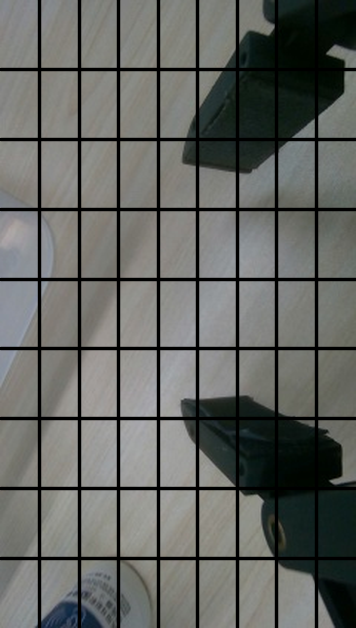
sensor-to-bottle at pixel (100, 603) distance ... 0.110m
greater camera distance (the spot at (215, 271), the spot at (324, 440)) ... the spot at (215, 271)
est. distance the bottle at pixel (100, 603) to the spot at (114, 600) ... 0.006m
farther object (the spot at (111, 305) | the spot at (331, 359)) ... the spot at (111, 305)
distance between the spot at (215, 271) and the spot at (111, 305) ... 0.048m
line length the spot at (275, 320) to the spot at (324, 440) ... 0.052m
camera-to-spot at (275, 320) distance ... 0.112m
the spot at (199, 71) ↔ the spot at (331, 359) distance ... 0.124m
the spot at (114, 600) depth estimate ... 0.114m
